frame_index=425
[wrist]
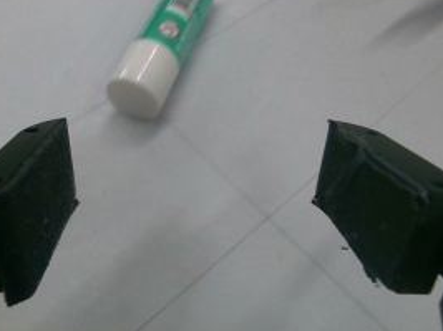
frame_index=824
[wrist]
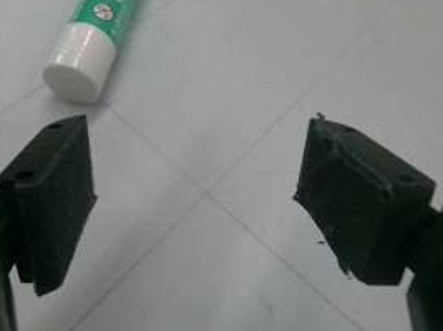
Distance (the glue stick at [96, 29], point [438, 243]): 5.7 in
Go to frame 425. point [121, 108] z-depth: 6.3 in
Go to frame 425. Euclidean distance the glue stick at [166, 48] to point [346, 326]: 5.1 in
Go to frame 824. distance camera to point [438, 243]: 3.0 in
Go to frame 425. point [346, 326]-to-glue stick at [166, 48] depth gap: 1.3 in
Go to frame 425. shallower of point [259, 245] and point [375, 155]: Point [375, 155]
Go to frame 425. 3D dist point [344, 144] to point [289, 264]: 2.2 in
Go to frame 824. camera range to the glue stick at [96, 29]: 6.1 in
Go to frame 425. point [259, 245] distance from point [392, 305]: 1.9 in
